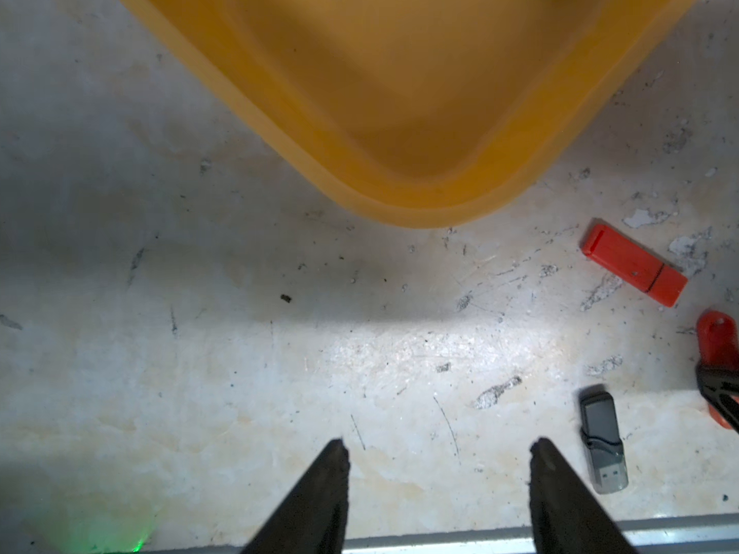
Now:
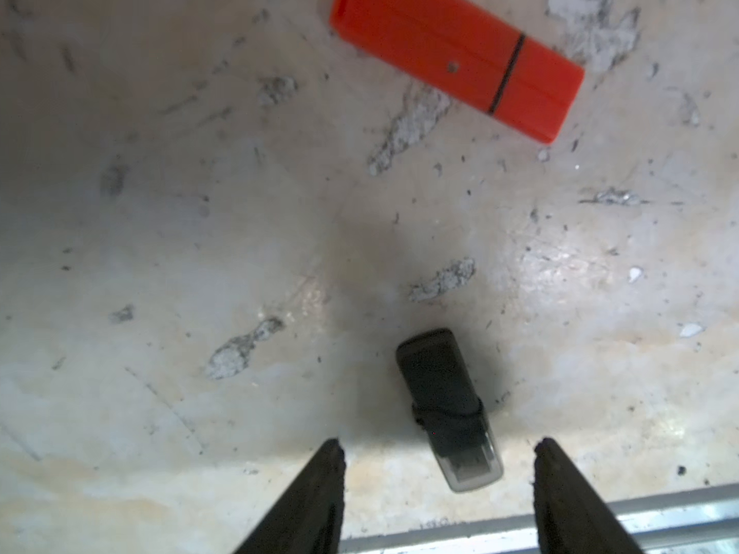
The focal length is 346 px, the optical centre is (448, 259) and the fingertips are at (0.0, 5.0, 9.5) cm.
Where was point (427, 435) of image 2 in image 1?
[590, 453]
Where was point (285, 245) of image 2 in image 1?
[533, 339]
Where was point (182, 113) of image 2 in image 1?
[504, 276]
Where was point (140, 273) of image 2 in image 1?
[460, 347]
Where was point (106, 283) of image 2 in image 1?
[442, 350]
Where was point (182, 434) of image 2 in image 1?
[448, 441]
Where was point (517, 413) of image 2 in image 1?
[633, 447]
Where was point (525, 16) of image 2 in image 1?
[658, 250]
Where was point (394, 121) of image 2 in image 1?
[596, 288]
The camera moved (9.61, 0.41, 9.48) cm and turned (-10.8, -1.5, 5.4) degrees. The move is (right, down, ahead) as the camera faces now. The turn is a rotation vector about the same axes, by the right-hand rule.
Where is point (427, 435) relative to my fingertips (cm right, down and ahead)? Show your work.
Same point in image 1: (590, 453)
Lens distortion: small
Without the rotation = (590, 453) rotated by (10.8, 1.5, -5.4) degrees = (603, 363)
Shift in x = 603 - 427 = 176 px
Pixels from centre = 603 - 448 = 155 px
Depth = (focal length * move right - pixels from centre * move ahead) / shift = (346 * 9.61 - 155 * 9.48) / 176 = (3325.06 - 1469.4) / 176 = 1855.66 / 176 = 10.5 cm
Right of the camera ~ -0.6 cm
Down from the camera ~ 5.0 cm
Offset = (right, down, depth) - fingertips = (-0.6, 5.0, 10.5) - (0.0, 5.0, 9.5) = (-0.6, 0.0, 1.0) cm
Between the fingers? maybe
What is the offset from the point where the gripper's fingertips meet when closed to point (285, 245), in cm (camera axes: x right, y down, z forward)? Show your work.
Same point in image 1: (533, 339)
Lens distortion: small
Without the rotation = (533, 339) rotated by (10.8, 1.5, -5.4) degrees = (545, 264)
Shift in x = 545 - 285 = 260 px
Pixels from centre = 545 - 448 = 97 px
Depth = (focal length * move right - pixels from centre * move ahead) / shift = (346 * 9.61 - 97 * 9.48) / 260 = (3325.06 - 919.56) / 260 = 2405.5 / 260 = 9.3 cm
Right of the camera = (x - centre x) * depth / focal length = (285 - 448) * 9.3 / 346 = -4.4 cm
Down from the camera = (y - centre y) * depth / focal length = (245 - 259) * 9.3 / 346 = -0.4 cm
Offset = (right, down, depth) - fingertips = (-4.4, -0.4, 9.3) - (0.0, 5.0, 9.5) = (-4.4, -5.4, -0.2) cm
Between the fingers? no
